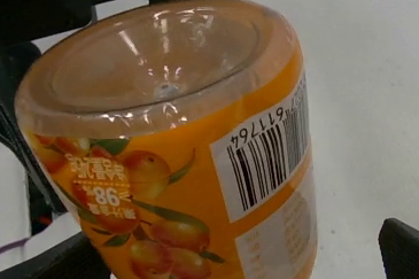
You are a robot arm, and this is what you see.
- L/R offset to the bottle located at <181, 180>: left 11 mm
- the bottle located at <181, 180> depth estimate: 79 mm
